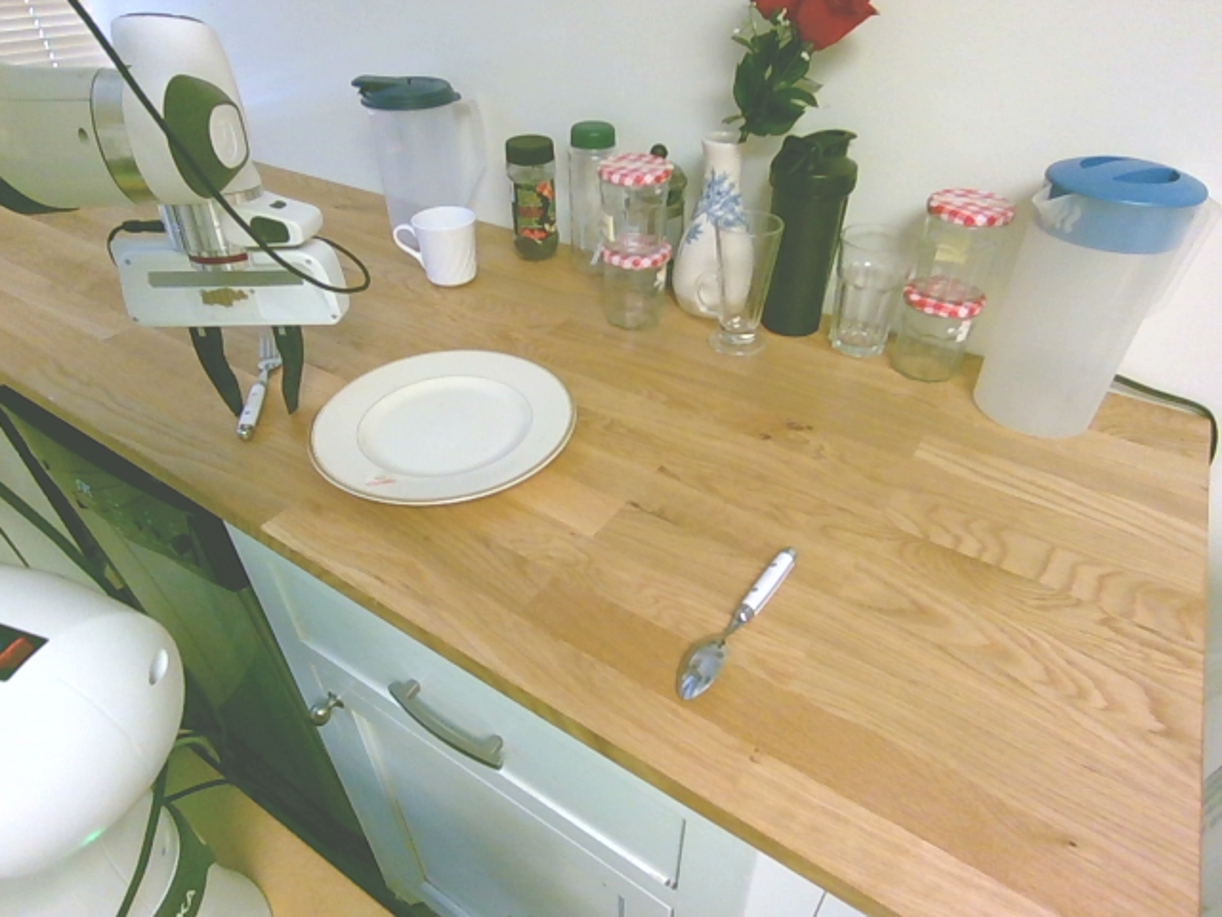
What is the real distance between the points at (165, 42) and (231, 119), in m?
0.066
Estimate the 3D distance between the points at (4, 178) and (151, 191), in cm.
9.1
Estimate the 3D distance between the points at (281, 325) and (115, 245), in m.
0.157
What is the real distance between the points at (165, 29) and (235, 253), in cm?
17.5
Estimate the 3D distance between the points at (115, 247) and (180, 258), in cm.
6.6
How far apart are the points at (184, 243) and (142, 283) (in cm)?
7.8
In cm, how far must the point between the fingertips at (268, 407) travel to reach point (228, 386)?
4.2
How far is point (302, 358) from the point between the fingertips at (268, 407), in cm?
7.0
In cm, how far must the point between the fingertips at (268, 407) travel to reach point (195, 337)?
9.5
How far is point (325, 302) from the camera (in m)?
0.706
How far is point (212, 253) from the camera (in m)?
0.669
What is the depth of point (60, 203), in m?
0.558
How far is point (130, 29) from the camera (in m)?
0.569
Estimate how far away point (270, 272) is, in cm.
69.4
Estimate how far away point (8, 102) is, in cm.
51.2
